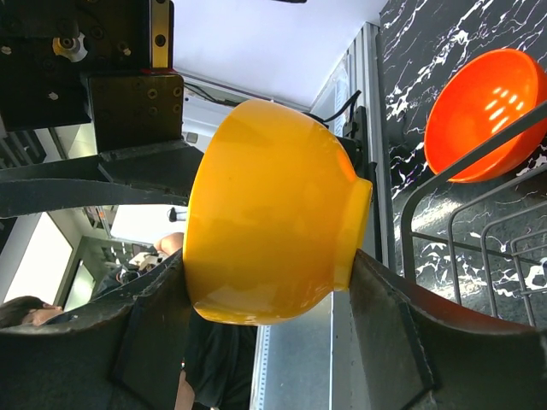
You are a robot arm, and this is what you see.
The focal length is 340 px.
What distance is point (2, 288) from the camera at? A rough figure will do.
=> roughly 10 ft
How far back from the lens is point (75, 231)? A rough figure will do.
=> roughly 14 ft
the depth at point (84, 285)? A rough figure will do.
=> roughly 15 ft
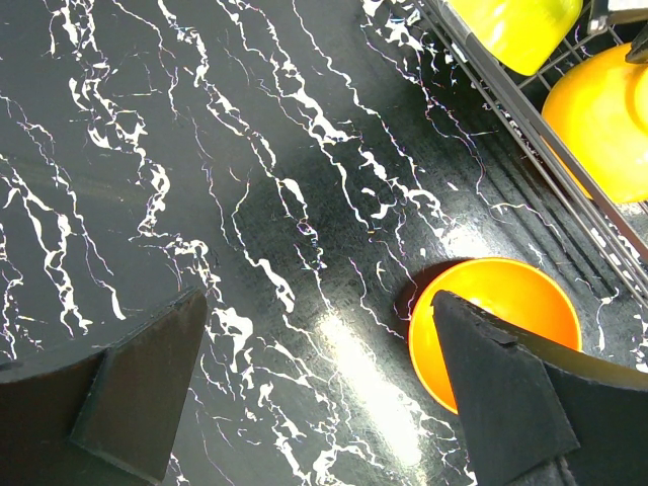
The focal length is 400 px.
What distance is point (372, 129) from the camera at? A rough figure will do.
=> roughly 1 ft
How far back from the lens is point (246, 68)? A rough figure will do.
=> roughly 1 ft
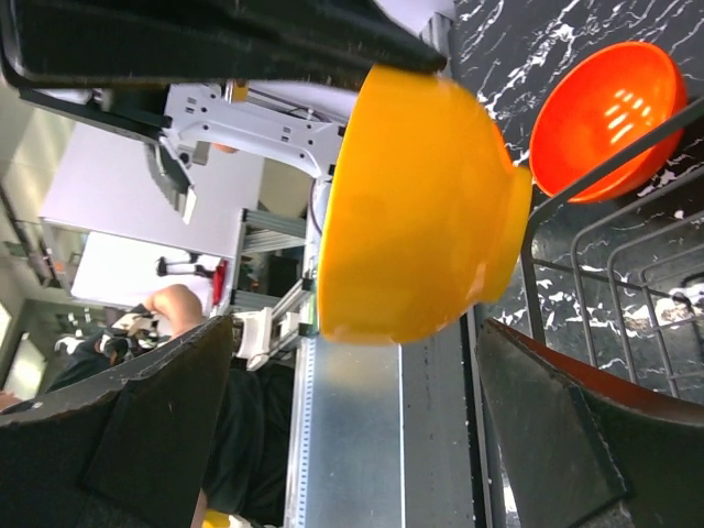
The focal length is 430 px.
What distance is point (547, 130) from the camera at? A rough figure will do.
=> roughly 1 ft
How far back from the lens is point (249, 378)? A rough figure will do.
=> roughly 4 ft
